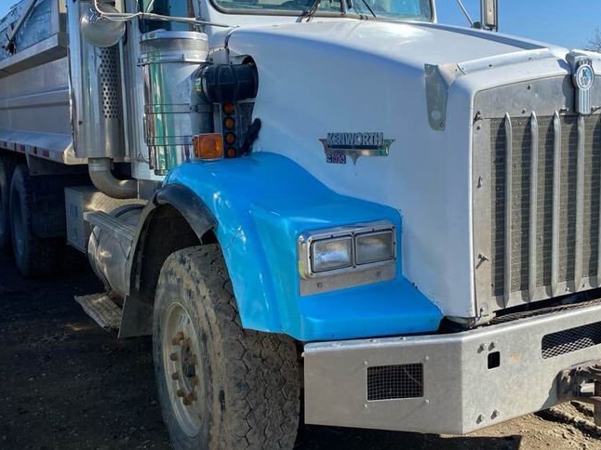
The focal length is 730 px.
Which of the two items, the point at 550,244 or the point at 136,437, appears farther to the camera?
the point at 136,437

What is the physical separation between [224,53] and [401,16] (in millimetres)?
1393

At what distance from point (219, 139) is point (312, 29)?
767mm

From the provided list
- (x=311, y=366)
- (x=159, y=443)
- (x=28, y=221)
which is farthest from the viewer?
(x=28, y=221)

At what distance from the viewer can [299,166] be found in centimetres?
347

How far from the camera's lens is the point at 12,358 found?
5.45 metres

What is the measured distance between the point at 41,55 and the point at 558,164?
5.43 meters

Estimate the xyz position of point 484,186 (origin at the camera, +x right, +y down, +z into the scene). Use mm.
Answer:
(711, -149, 2768)

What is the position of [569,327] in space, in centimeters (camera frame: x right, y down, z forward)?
(109, 42, 292)

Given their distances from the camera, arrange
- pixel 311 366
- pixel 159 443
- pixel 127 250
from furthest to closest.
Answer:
pixel 127 250 > pixel 159 443 > pixel 311 366

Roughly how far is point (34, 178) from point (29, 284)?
1.11 m

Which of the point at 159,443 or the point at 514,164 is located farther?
the point at 159,443

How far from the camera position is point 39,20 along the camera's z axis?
6989 mm

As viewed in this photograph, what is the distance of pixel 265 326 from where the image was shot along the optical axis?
2.88 meters

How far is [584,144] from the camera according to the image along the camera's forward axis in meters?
3.01

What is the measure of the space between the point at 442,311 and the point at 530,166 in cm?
69

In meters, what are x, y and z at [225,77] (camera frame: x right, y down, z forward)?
(-0.40, -0.78, 3.84)

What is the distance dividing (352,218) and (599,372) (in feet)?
3.95

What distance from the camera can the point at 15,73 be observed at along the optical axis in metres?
8.44

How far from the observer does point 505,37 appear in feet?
11.1

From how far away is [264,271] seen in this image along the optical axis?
9.52 feet

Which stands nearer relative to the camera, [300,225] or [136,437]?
[300,225]

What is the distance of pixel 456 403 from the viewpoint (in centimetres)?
272
